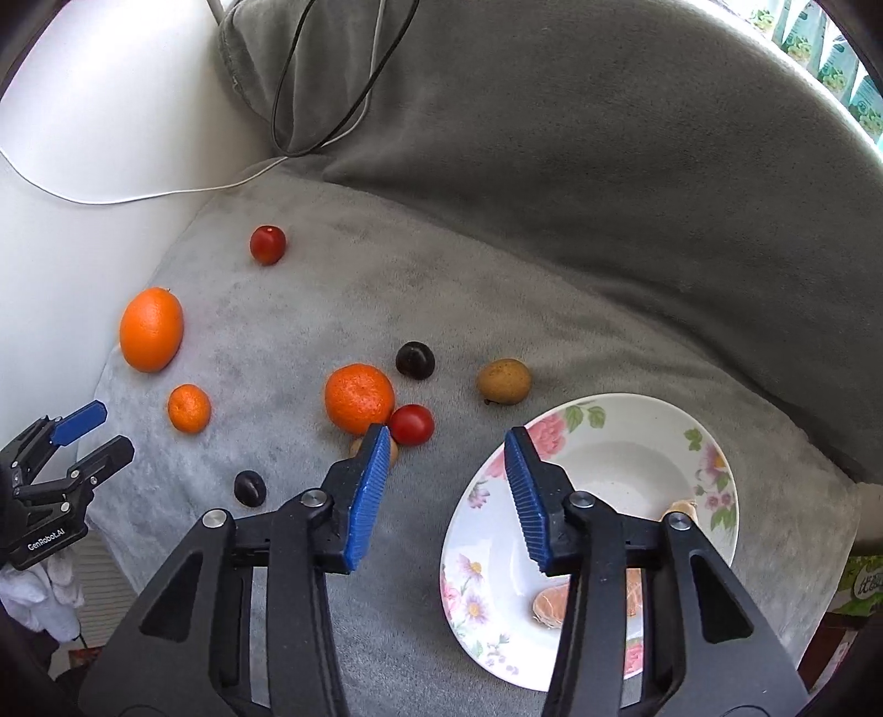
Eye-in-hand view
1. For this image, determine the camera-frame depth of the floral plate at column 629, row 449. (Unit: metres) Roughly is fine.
0.17 m
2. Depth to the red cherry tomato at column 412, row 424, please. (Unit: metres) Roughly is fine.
0.18 m
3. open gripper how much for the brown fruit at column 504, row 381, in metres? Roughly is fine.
0.03 m
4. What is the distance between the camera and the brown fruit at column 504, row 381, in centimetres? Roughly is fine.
18 cm
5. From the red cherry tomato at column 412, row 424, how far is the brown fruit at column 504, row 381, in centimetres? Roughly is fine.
5 cm
